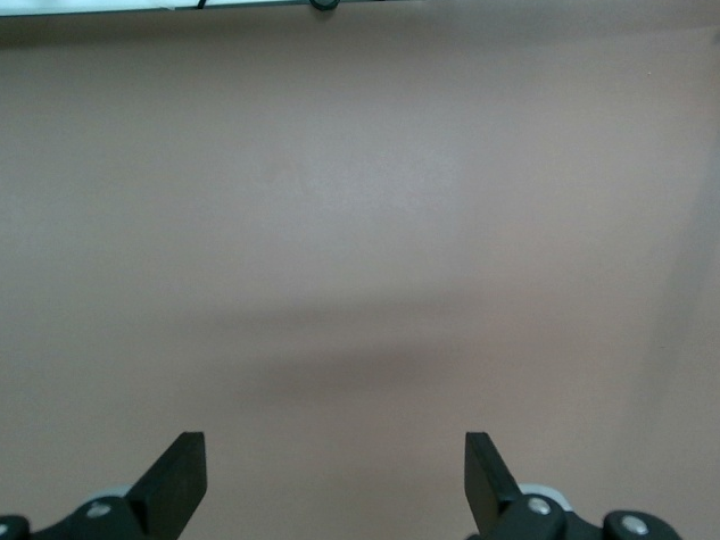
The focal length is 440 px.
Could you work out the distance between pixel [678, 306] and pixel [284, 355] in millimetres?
517
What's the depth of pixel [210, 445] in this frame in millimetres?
574
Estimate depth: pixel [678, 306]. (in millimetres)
568
